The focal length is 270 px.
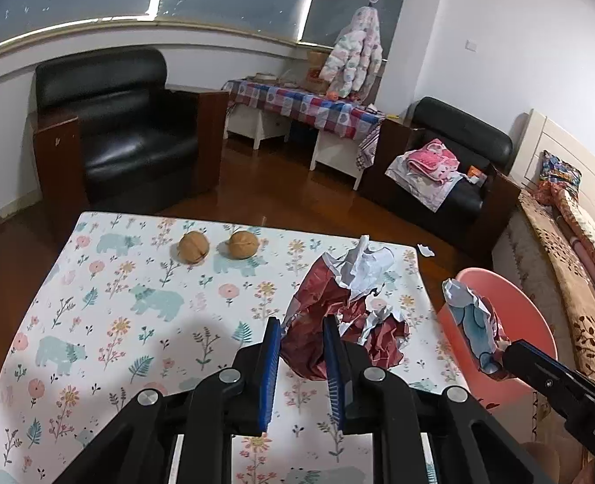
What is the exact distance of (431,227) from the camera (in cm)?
149.8

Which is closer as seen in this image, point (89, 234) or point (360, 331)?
point (360, 331)

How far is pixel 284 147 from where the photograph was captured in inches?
88.37

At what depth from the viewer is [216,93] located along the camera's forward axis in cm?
105.0

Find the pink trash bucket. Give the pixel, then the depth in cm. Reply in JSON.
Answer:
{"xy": [521, 302], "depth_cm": 34.1}

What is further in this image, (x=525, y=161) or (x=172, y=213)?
(x=525, y=161)

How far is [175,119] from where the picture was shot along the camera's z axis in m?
1.125

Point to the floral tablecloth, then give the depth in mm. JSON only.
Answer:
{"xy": [129, 310], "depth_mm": 235}

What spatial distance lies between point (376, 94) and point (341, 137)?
66.2 cm

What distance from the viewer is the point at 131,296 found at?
24.9 centimetres

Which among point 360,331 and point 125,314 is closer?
point 360,331

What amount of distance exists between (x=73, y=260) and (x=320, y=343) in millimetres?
331

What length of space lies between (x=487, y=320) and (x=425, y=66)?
2.289 meters

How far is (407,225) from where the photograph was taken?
1.540 meters

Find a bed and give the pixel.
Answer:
(582,275)

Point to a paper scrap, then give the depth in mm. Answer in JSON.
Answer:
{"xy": [426, 250], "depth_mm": 1369}

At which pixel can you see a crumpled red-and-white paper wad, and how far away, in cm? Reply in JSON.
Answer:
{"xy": [341, 310], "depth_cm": 12.8}

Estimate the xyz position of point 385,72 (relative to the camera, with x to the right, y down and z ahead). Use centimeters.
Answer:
(68.8, -136.5, 178.2)

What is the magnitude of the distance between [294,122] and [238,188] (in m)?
1.106

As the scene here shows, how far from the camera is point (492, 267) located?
127.3 cm

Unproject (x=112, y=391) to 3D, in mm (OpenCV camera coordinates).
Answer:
(-160, 125, 166)

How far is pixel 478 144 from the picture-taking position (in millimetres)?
1529
